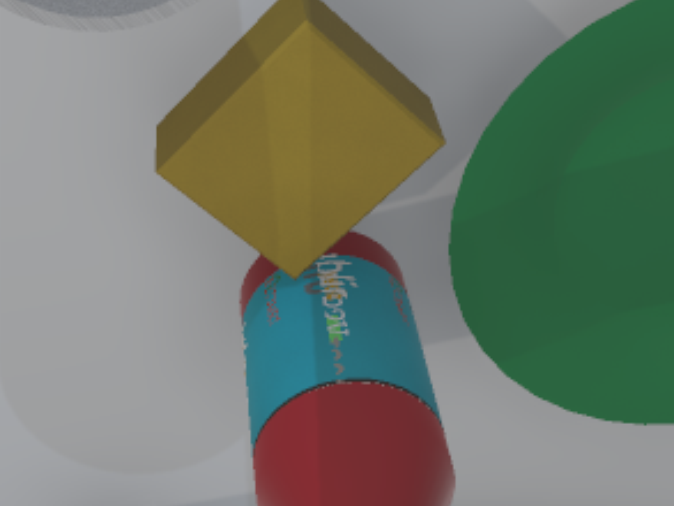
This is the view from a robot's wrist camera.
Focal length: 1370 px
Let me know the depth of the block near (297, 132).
14.1 inches
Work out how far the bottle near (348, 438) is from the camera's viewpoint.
13.0 inches
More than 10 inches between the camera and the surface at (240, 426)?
Yes
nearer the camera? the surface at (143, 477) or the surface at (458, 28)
The surface at (458, 28)
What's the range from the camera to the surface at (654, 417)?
17.3 inches
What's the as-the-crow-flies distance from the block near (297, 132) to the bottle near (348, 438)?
3.2 inches
